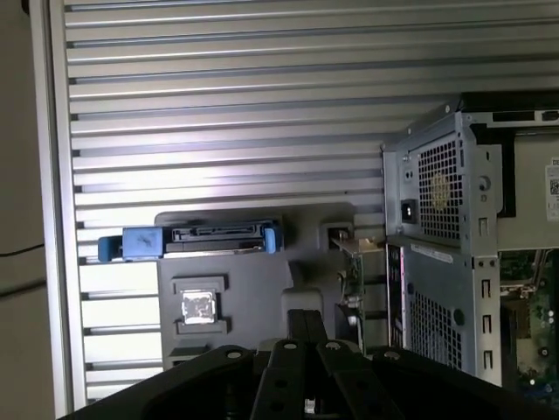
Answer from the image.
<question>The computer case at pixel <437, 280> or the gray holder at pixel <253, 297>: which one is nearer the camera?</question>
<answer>the computer case</answer>
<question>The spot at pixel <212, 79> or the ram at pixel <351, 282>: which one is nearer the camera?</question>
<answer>the ram at pixel <351, 282></answer>
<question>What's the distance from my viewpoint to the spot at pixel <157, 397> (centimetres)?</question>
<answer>8.3 centimetres</answer>
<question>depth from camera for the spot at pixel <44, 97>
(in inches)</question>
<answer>14.8 inches</answer>
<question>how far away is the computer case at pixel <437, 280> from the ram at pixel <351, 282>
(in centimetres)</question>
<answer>7.7 centimetres</answer>
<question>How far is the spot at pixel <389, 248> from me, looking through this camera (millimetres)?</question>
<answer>361 millimetres</answer>
